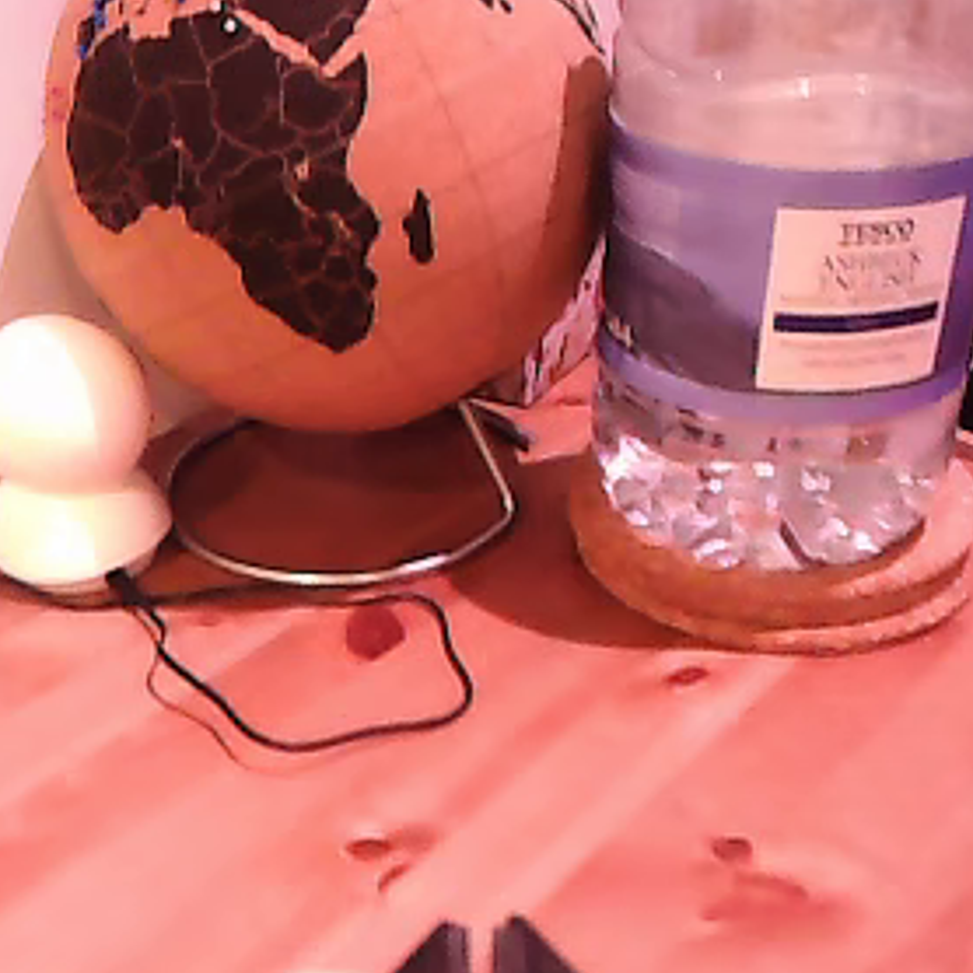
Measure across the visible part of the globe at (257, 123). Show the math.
Physical span ≈ 22.5 cm
Opposite edges: (47, 106), (598, 152)
Span in pixels = √((598 - 47)² + (152 - 106)²) = 553 px
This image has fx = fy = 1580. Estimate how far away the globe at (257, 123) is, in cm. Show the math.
Distance from the camera = focal length × physical span / span in pixels = 1580 × 22.5 / 553 = 64.3 cm
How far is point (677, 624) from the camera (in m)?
0.681
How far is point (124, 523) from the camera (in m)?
0.713
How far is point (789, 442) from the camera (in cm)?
63.0
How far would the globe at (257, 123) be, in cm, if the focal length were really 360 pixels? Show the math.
Distance from the camera = focal length × physical span / span in pixels = 360 × 22.5 / 553 = 14.6 cm
